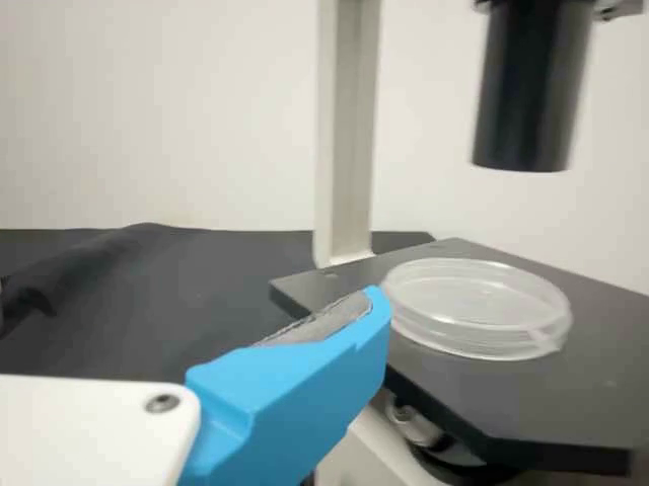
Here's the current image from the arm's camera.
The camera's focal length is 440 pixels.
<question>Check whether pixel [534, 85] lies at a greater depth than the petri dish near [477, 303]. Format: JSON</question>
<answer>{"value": false}</answer>
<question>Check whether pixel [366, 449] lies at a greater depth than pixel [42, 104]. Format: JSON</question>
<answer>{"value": false}</answer>
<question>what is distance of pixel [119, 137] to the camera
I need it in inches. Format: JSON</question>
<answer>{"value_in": 40.7}</answer>
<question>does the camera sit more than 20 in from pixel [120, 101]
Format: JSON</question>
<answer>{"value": true}</answer>
